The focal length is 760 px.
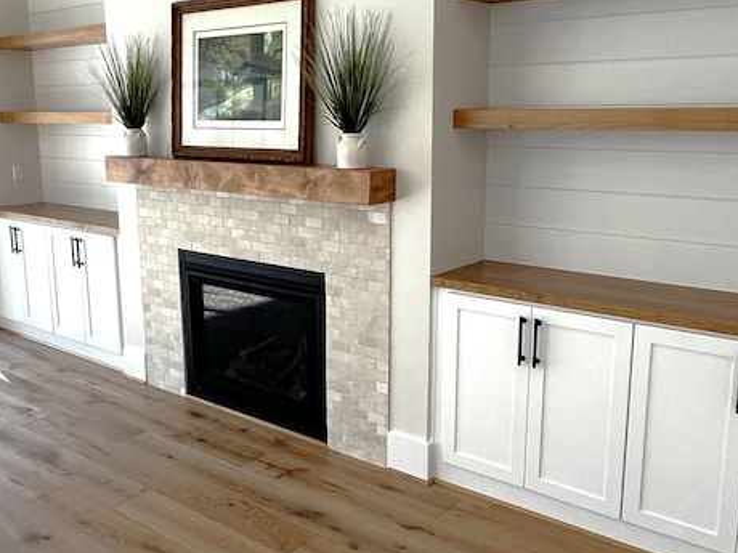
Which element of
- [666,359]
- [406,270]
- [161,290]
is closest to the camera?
[666,359]

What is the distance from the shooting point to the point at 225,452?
11.5ft

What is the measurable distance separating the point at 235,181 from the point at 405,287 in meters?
0.94

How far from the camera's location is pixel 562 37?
9.94 ft

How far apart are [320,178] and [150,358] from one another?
1.82 metres

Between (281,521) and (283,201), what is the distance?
1.42 meters

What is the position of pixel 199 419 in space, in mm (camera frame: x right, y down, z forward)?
(-874, 736, 3883)

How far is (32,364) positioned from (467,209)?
3.00 meters

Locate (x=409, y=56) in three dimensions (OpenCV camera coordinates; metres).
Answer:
(0.16, -0.87, 2.98)

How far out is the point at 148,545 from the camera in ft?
9.09

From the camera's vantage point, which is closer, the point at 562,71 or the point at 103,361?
the point at 562,71

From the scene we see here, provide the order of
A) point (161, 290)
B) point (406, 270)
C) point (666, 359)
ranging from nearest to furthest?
point (666, 359)
point (406, 270)
point (161, 290)

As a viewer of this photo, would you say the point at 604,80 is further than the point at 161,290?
No

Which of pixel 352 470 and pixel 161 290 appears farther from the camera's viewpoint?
pixel 161 290

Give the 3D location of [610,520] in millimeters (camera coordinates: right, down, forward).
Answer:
(883, 893, 2847)

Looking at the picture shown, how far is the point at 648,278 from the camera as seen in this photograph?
301 cm

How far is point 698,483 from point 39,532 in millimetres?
2376

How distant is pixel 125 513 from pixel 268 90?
6.27ft

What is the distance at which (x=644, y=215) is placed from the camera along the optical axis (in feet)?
9.78

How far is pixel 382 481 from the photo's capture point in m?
3.27

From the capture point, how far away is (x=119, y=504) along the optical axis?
305 cm

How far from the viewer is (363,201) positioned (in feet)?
9.80

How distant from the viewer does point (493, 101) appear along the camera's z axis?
3.26 meters
